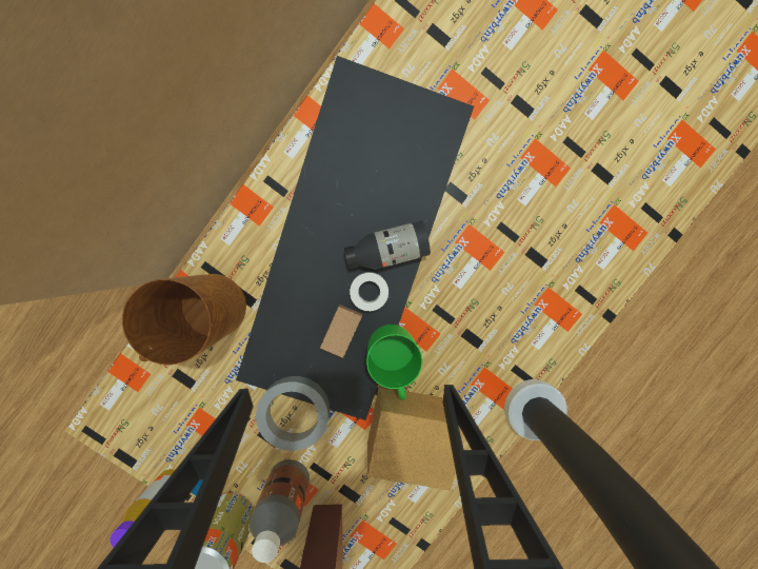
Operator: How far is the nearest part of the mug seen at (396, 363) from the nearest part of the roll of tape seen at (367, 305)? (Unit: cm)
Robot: 2.9 cm
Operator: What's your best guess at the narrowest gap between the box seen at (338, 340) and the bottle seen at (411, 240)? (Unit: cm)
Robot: 5.7 cm
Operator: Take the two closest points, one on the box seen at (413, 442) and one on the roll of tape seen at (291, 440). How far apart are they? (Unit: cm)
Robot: 6.6 cm
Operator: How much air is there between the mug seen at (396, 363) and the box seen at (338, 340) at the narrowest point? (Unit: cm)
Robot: 2.5 cm
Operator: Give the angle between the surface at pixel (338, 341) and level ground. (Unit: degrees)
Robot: 0°
